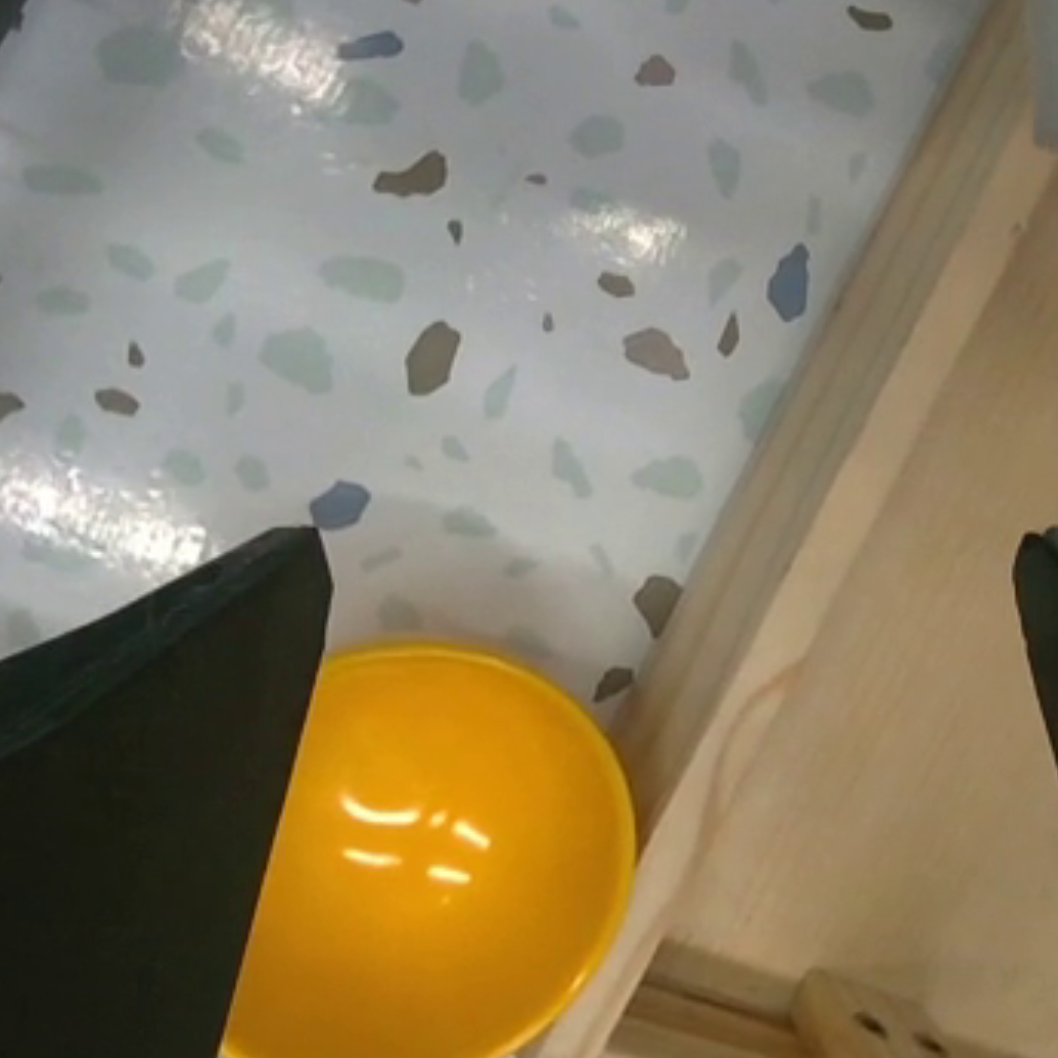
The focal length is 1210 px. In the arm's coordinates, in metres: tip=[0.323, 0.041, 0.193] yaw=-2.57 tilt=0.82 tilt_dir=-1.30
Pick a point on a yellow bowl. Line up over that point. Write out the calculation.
Yellow bowl: at (452, 854)
Spot straight below the gripper: (471, 398)
Offset right in the picture ≈ -0.011 m
Offset up in the picture ≈ -0.117 m
Picture right, in the arm's axes = (cos(yaw), sin(yaw)) = (cos(-2.57), sin(-2.57)) = (-0.841, -0.541)
Picture up, in the arm's axes = (-sin(yaw), cos(yaw)) = (0.541, -0.841)
Move = offset right × picture right + offset up × picture up = -0.011 × (-0.841, -0.541) + (-0.117) × (0.541, -0.841) = (-0.054, 0.104) m
Goal = tip + move = (0.323, 0.041) + (-0.054, 0.104) = (0.269, 0.145) m
Length of the move = √((-0.054)² + 0.104²) = 0.117 m
Lined up to begin with (within 0.02 m)? 0.117 ≥ 0.02, so no
